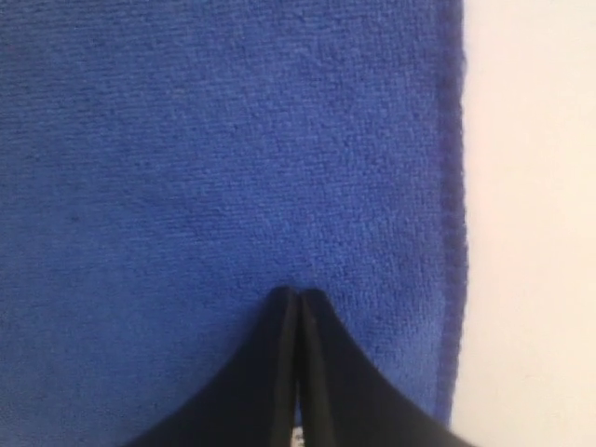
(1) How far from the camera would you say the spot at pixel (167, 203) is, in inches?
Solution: About 4.1 in.
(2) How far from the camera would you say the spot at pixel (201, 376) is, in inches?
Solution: About 4.7 in.
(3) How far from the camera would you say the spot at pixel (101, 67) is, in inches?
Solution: About 3.8 in.
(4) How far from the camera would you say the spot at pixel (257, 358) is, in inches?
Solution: About 3.2 in.
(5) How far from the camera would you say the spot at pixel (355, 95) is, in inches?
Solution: About 3.9 in.
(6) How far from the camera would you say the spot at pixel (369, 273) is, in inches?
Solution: About 4.4 in.
